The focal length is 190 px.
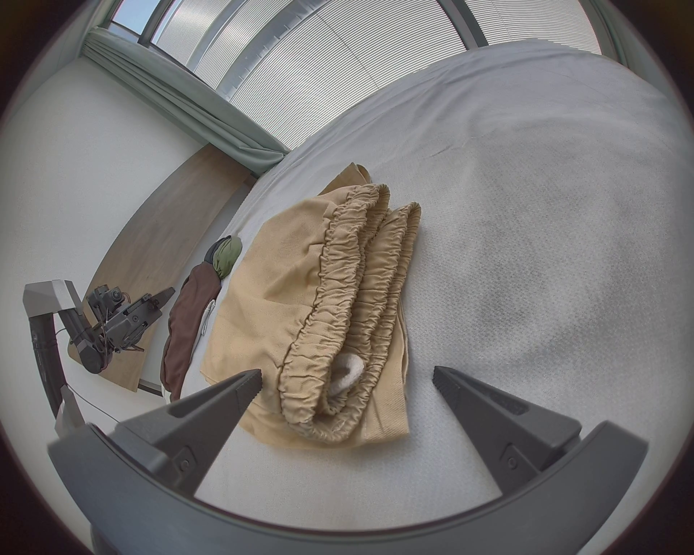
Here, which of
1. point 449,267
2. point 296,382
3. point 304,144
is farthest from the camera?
point 304,144

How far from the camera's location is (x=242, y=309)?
14.8 centimetres

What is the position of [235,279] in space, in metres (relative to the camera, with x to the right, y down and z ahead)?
(-0.134, 0.002, 0.207)

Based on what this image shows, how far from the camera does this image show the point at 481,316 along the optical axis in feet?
0.243

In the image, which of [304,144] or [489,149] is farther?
[304,144]

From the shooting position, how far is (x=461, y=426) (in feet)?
0.189

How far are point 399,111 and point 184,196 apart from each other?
1.164 meters

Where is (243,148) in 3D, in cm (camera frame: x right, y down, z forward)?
(-65.5, -82.7, 95.5)

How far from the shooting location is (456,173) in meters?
0.122

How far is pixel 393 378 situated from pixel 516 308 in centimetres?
6.7

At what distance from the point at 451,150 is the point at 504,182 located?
0.072 meters

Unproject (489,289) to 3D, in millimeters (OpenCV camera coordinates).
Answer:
(70, 5, 76)

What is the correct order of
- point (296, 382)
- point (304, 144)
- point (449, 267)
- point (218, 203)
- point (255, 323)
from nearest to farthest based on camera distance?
point (296, 382)
point (449, 267)
point (255, 323)
point (304, 144)
point (218, 203)

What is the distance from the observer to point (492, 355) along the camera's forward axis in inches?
2.50

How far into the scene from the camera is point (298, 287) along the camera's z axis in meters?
0.125

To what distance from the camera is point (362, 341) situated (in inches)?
3.66

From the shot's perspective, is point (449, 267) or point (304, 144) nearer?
point (449, 267)

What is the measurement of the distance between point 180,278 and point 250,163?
842mm

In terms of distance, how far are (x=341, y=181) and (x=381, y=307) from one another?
0.155m

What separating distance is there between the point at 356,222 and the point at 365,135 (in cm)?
31.8

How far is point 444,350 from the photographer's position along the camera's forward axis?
0.079 m

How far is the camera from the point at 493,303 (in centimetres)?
7.3
